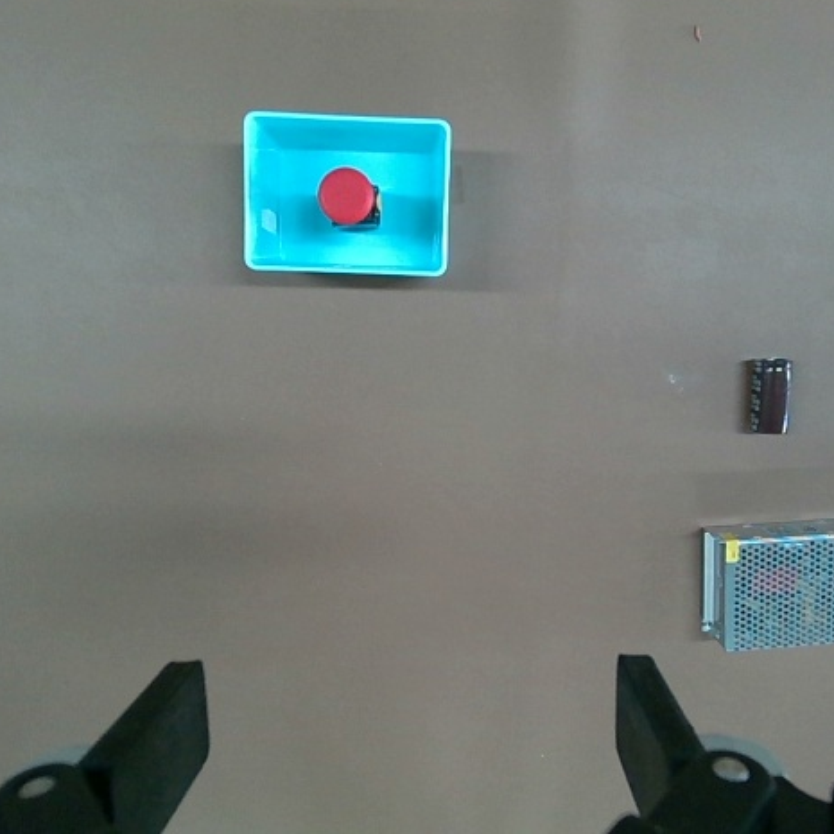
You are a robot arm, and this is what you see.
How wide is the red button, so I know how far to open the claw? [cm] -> 3.8 cm.
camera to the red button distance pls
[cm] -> 47.9 cm.
